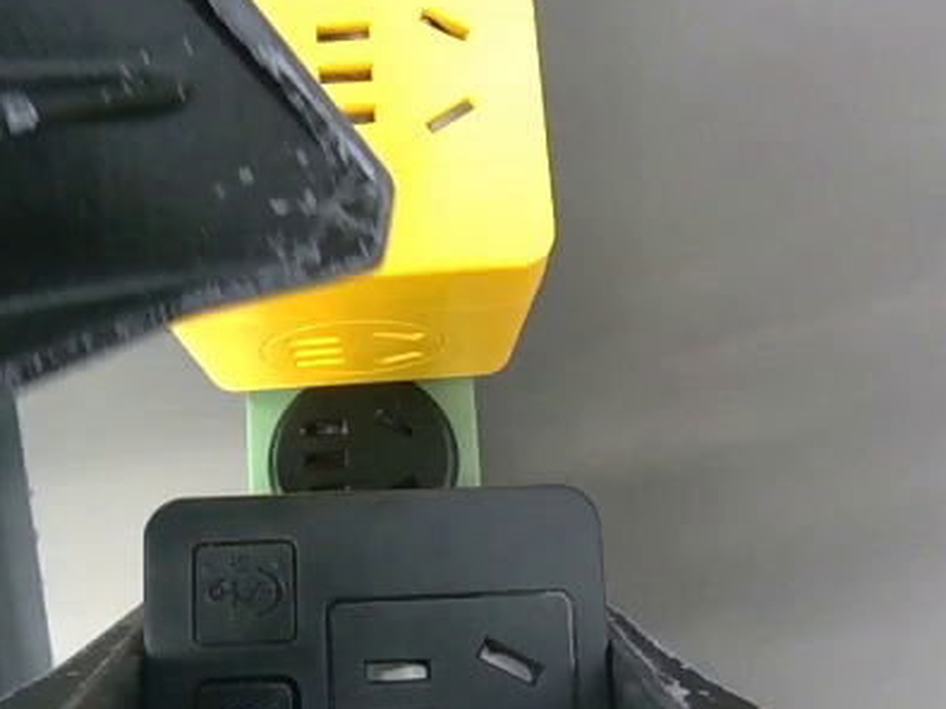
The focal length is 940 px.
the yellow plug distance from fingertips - 4 inches
